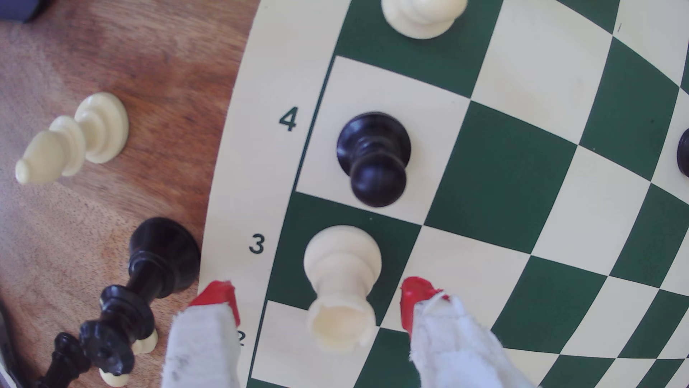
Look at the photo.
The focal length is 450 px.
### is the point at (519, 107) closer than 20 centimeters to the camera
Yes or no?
yes

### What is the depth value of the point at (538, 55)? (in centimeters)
10.5 centimeters

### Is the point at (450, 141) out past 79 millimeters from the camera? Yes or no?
yes

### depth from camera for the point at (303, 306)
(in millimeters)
131 millimeters

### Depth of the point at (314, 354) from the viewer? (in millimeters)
139 millimeters

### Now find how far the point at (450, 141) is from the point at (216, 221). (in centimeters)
6.8 centimeters

